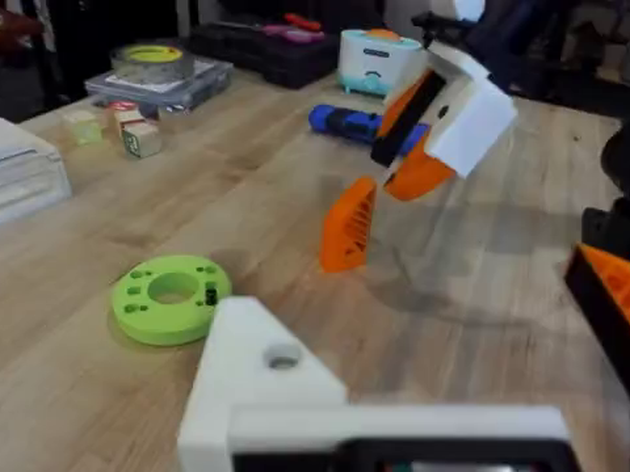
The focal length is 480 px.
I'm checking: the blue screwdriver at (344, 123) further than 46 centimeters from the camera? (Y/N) Y
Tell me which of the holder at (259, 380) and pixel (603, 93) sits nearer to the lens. The holder at (259, 380)
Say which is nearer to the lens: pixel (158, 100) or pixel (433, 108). Pixel (433, 108)
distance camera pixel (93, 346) Around 35.6 centimeters
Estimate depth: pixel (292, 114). Around 73.3 centimeters
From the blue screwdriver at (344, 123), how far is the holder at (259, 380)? Around 54.3 centimeters
